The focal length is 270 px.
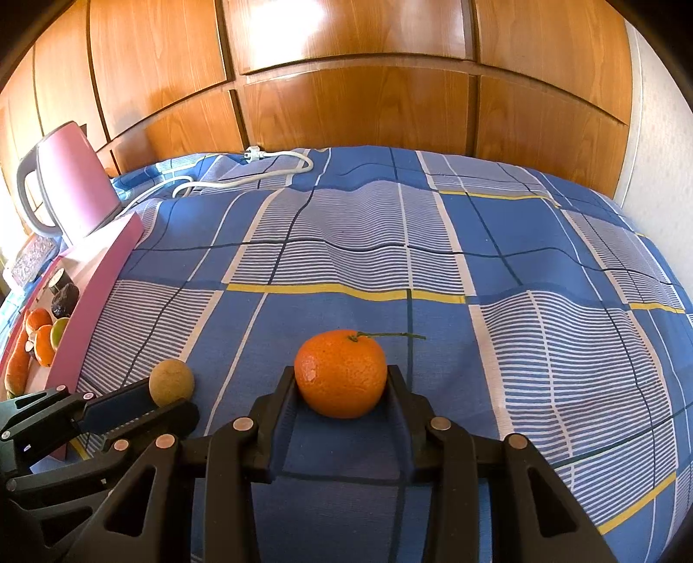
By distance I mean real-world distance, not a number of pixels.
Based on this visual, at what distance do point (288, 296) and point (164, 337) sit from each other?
91 millimetres

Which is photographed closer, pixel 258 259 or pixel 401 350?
pixel 401 350

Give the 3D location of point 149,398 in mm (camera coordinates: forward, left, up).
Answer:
(109, 103, -52)

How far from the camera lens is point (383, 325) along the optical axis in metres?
0.141

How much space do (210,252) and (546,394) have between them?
0.264m

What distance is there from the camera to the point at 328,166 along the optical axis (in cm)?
31.6

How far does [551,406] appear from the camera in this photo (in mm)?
92

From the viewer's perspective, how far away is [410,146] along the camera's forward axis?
370mm

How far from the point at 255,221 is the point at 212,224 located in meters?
0.053

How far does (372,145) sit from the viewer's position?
0.380 metres

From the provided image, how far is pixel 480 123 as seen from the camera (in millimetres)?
313

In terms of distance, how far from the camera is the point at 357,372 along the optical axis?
9.6 centimetres

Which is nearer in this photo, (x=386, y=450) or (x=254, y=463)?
(x=254, y=463)

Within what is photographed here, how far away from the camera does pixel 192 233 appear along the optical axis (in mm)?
240

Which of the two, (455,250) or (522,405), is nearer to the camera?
(522,405)

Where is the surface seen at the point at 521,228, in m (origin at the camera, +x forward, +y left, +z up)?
(0.198, -0.168, 0.068)

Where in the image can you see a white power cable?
(277,171)

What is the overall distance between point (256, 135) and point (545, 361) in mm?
497

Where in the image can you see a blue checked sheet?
(477, 260)
